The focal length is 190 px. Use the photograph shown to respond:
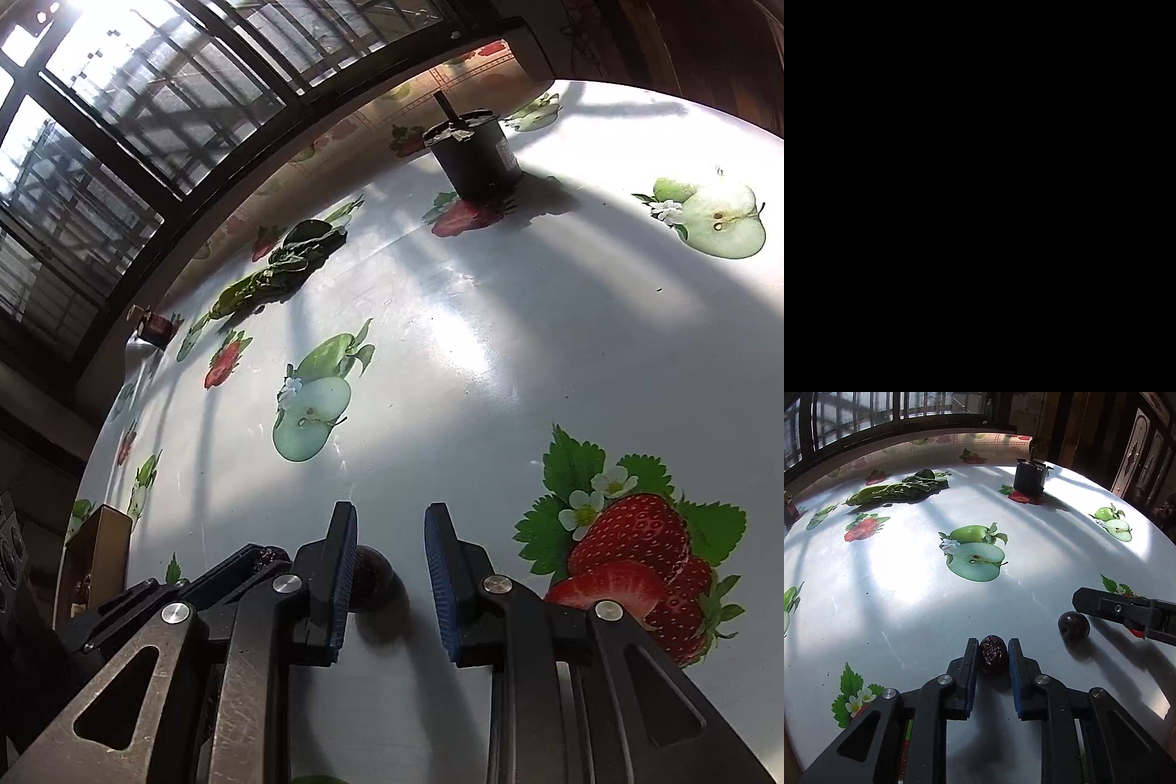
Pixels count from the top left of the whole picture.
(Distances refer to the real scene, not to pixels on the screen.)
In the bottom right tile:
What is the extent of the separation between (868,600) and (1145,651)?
0.269m

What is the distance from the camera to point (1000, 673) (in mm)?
113

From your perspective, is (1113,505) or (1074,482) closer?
(1113,505)

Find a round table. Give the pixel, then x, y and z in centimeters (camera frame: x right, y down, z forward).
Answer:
(922, 585), at (-5.1, -0.2, 15.8)

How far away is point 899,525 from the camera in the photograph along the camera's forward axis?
0.710ft

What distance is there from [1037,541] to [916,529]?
0.482 feet

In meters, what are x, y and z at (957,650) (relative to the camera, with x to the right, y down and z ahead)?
(-0.016, 0.044, 0.125)

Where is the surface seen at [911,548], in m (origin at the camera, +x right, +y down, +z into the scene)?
(-0.074, -0.042, 0.187)

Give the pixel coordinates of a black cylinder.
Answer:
[1029, 478]

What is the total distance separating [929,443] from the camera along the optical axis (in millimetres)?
377

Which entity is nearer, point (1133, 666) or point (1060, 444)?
point (1133, 666)

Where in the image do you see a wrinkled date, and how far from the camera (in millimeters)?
(993,660), 111 millimeters

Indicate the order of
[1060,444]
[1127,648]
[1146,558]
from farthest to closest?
[1060,444], [1146,558], [1127,648]

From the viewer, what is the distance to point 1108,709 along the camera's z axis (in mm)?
47

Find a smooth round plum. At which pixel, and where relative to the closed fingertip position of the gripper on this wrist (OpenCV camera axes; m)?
[1073, 627], offset (0.059, -0.012, -0.008)

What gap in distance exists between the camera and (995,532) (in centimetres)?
21.2

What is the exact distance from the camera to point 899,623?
13.4 centimetres

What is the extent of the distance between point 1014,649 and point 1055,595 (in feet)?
0.256

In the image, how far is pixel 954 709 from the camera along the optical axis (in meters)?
0.063

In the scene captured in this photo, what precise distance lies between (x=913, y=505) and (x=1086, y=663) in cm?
29.4

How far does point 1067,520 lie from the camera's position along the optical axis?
249 mm
